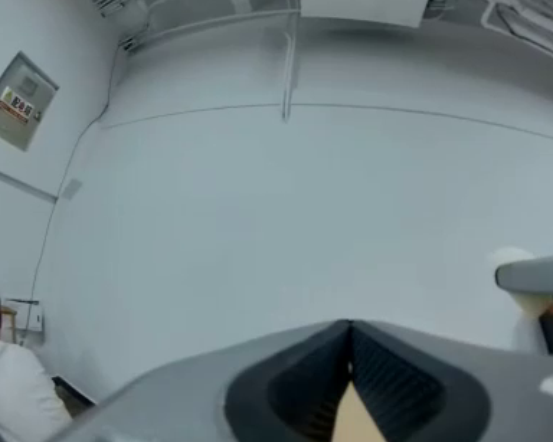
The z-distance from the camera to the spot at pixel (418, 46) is 111 cm.
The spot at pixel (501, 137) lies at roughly 82 cm from the camera.
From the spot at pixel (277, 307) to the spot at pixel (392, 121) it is 111 cm.
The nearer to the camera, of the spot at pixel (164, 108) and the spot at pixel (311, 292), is the spot at pixel (311, 292).
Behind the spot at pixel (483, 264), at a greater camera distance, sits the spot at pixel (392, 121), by 28 cm.
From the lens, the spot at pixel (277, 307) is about 92 cm away.
